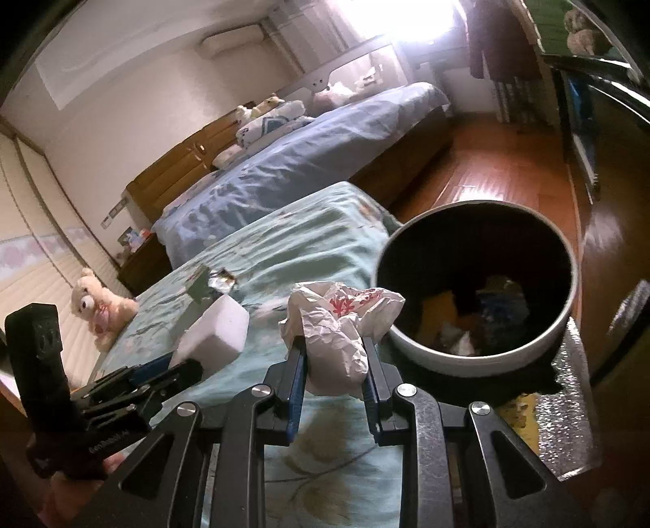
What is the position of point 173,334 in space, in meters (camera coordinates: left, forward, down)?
(0.243, 0.328, 0.086)

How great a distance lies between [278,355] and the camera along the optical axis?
8.03 inches

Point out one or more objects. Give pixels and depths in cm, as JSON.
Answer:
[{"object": "bin", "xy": [479, 358], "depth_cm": 13.6}]

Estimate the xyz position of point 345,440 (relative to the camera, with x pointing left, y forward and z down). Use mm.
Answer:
(-9, 128, 97)

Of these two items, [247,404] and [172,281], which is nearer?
[247,404]

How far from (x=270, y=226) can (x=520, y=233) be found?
374mm

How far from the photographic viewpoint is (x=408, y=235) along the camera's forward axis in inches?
10.92

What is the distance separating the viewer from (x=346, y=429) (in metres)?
0.133

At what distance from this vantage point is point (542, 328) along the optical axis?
0.171 meters

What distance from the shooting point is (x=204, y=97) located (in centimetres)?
206.1

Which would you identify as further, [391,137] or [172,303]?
[391,137]

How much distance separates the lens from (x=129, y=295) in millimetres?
1775

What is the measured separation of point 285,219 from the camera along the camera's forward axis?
1.340 feet

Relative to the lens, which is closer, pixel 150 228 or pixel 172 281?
pixel 172 281

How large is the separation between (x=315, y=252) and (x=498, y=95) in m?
2.329

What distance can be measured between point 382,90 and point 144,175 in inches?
92.52

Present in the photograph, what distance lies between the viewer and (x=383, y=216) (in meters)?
0.450

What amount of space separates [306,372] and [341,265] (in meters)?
0.157
